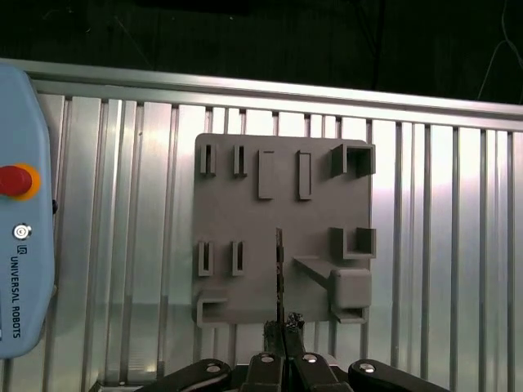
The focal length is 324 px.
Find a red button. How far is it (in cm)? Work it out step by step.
Position in the image: (14, 180)
Endpoints: (16, 166), (16, 195)
Size in pixels = 195 - 166 = 29 px
Physical size: about 2.7 cm
Distance = focal length * physical size / size in pixels = 324 * 2.7 / 29 = 30.2 cm
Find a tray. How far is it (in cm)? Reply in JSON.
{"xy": [246, 212], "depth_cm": 37.4}
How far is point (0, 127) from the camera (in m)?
0.320
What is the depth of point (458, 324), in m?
0.404
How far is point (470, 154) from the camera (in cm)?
41.7
